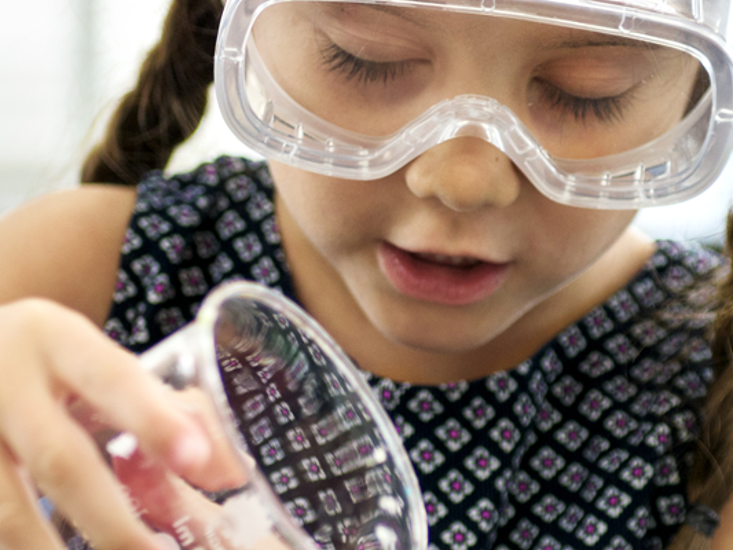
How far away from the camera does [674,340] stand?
1.37 metres

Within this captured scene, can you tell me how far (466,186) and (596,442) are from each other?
0.34 m

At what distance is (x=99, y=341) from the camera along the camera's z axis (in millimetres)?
683

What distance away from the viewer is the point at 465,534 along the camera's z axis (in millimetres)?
1314

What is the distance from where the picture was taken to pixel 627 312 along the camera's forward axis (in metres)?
1.39

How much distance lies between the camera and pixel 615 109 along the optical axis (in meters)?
1.09

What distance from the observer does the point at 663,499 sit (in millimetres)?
1328

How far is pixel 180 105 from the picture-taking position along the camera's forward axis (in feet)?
4.71

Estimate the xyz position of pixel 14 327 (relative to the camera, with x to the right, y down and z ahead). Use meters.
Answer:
(-0.11, 0.02, 0.70)

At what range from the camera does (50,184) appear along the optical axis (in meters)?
1.52

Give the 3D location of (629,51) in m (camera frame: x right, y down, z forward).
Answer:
(0.13, -0.11, 1.08)

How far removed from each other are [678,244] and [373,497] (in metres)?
0.63

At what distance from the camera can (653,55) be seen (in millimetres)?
1088

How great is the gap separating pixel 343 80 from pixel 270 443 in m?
0.26

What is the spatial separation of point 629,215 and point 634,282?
0.72 feet

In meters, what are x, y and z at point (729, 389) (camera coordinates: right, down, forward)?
(0.21, 0.07, 1.29)

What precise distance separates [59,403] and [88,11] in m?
1.84

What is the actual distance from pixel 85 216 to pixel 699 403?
0.39 metres
